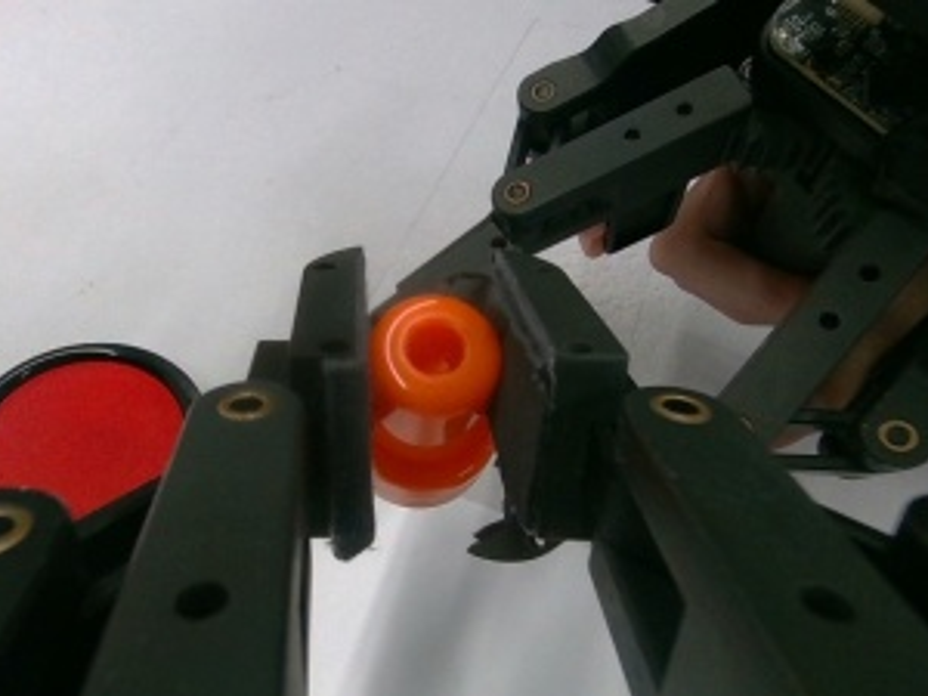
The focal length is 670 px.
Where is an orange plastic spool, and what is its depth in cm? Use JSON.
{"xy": [437, 354], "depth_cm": 10.7}
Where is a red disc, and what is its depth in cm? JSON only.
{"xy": [78, 437], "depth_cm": 18.3}
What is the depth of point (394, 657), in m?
0.172
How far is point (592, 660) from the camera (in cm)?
17.8
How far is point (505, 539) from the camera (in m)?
0.108
